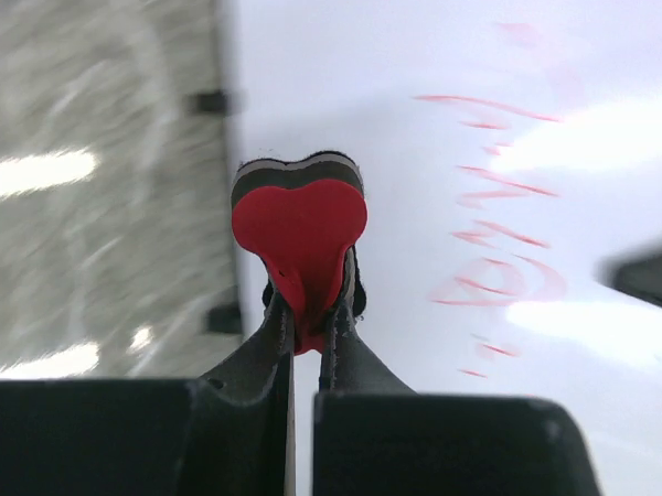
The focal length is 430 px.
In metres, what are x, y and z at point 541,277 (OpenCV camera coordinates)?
(0.118, 0.016, 0.239)

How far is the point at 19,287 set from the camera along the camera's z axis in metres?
0.264

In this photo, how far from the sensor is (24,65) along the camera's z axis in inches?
9.84

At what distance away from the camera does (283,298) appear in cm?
12.5

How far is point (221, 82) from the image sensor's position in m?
0.296

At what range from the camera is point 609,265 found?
0.751ft

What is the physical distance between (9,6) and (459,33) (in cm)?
24.9

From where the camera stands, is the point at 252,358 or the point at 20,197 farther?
the point at 20,197

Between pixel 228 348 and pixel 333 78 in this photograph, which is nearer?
pixel 333 78

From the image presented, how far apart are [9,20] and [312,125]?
17.9 centimetres

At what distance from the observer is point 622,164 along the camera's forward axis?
217mm

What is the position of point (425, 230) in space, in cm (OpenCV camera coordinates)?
(5.4, -1.0, 24.6)

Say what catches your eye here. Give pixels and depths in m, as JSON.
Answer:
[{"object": "red eraser", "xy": [299, 225], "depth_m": 0.114}]

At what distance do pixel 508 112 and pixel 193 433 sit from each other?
0.235 m

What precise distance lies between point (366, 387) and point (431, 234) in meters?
0.181

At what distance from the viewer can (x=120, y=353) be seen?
0.967 ft

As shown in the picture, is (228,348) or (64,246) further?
(228,348)

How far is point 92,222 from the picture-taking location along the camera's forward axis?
27.6 centimetres
